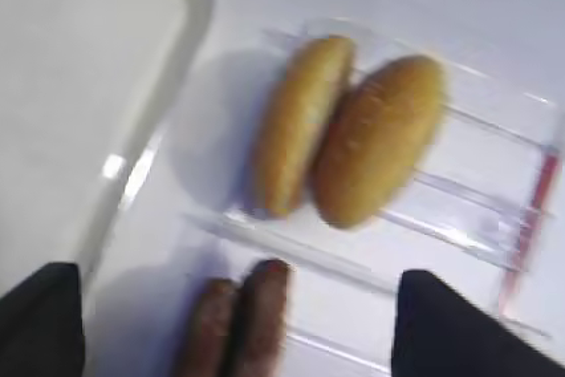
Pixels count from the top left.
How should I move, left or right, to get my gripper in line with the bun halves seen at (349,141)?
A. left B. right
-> B
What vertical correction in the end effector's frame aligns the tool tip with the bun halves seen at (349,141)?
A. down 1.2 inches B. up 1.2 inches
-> A
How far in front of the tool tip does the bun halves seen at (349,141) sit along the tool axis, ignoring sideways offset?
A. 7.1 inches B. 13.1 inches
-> A
